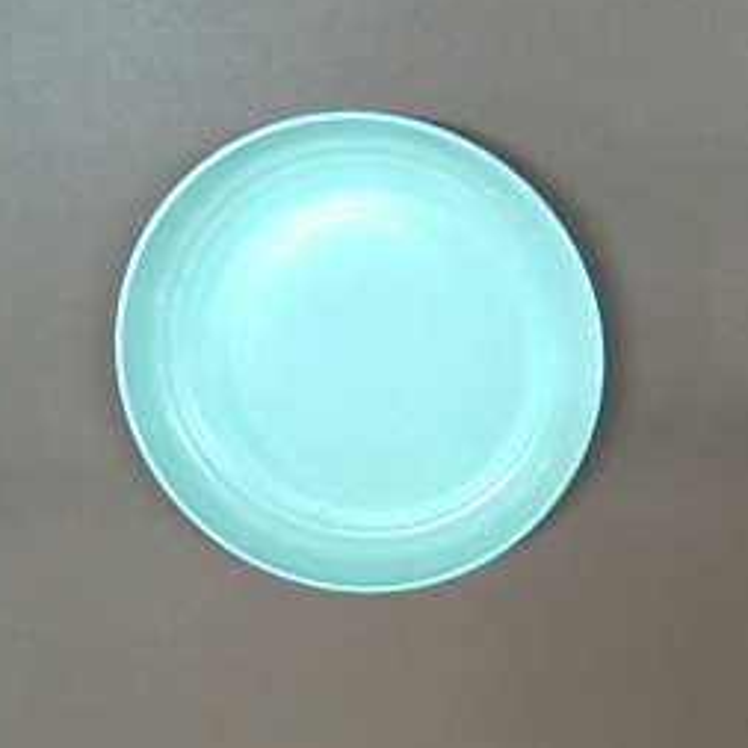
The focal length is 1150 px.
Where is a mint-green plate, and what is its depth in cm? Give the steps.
Pixel: (362, 332)
Edge pixels: (116, 351), (601, 351)
Size in the image = 601 − 116 = 485 px
True size ≈ 19.8 cm
Distance = focal length × true size ÷ size in the image = 1150 × 19.8 ÷ 485 = 46.9 cm
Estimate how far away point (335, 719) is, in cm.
54.5
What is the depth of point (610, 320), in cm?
48.4
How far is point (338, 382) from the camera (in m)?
0.49
